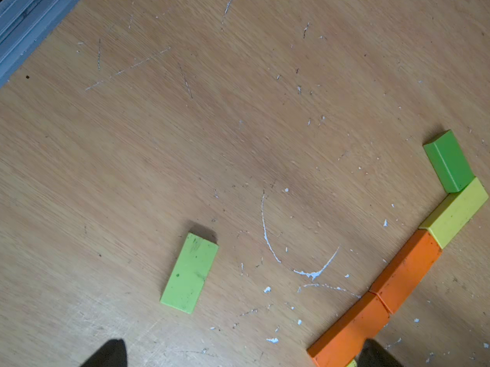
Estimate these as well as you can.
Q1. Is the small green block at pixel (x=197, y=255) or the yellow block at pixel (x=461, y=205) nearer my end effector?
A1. My pick is the small green block.

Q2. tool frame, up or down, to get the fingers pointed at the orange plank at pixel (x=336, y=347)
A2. For pointing at the orange plank at pixel (x=336, y=347), the required vertical shift in the end effector's frame is down.

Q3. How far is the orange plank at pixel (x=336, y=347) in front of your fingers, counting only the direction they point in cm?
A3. Estimated 11.0 centimetres.

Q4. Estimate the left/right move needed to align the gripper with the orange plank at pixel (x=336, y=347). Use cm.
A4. It's 10.1 centimetres right.

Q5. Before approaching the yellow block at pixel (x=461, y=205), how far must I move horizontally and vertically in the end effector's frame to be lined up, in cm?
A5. Move the gripper 25.7 centimetres right and 4.6 centimetres down.

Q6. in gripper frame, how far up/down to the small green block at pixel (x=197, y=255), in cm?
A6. Shift 5.4 centimetres down.

